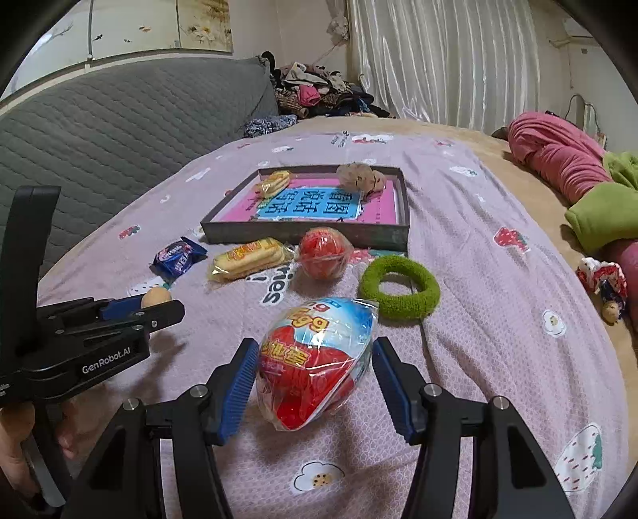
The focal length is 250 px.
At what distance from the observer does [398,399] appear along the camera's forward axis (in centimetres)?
7.4

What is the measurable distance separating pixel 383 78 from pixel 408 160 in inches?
83.76

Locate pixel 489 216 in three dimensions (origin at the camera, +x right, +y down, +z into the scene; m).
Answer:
(0.285, -0.104, 0.321)

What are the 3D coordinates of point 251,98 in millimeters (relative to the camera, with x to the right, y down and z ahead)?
(-402, -1114, 1177)

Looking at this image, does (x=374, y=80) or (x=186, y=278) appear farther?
(x=374, y=80)

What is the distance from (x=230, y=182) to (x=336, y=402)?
563 millimetres

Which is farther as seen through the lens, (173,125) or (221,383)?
(173,125)

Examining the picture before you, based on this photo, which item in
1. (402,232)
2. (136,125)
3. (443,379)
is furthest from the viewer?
(136,125)

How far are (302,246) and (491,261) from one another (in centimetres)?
22.5

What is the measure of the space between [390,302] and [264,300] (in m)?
0.123

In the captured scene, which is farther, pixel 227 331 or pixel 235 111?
pixel 235 111

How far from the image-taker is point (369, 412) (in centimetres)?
14.6

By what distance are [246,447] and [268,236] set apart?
26.1 centimetres

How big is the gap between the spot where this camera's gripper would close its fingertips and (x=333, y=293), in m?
0.112

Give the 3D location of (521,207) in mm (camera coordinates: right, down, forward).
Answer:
(412, -144, 349)

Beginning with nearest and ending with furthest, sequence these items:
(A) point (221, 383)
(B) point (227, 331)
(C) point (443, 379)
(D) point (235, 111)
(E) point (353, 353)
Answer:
1. (A) point (221, 383)
2. (E) point (353, 353)
3. (C) point (443, 379)
4. (B) point (227, 331)
5. (D) point (235, 111)

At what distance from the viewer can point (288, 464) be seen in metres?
0.123

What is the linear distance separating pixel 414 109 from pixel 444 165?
2.054m

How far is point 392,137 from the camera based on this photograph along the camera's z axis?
2.382 ft

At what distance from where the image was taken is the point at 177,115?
72.7 centimetres

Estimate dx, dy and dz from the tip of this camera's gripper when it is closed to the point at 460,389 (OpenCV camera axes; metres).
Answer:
(0.104, 0.044, 0.015)

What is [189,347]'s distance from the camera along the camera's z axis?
201 millimetres

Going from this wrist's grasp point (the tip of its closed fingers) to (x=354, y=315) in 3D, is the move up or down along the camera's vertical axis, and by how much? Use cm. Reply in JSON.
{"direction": "up", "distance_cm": 2.0}

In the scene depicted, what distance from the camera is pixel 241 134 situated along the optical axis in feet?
3.743

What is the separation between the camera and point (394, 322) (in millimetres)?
197

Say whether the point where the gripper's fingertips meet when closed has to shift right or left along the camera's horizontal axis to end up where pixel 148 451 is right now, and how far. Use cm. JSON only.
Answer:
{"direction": "left", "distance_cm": 5.3}

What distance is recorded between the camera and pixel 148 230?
0.403 metres
